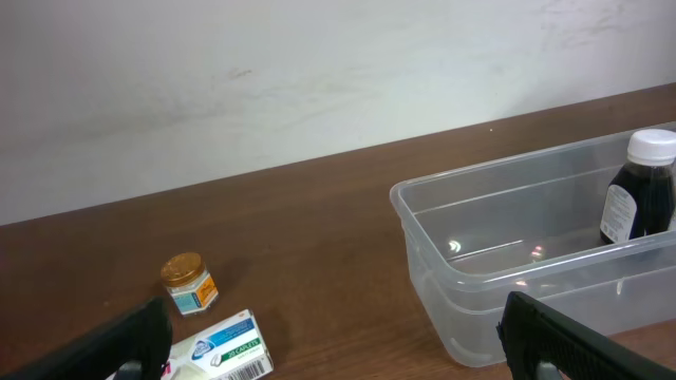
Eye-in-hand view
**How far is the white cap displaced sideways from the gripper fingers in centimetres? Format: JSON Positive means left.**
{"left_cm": -24.8}

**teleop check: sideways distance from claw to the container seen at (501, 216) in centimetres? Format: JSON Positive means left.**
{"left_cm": -15.8}

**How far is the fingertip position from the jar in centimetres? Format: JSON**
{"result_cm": 26.5}

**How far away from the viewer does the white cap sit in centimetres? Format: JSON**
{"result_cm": 26.9}

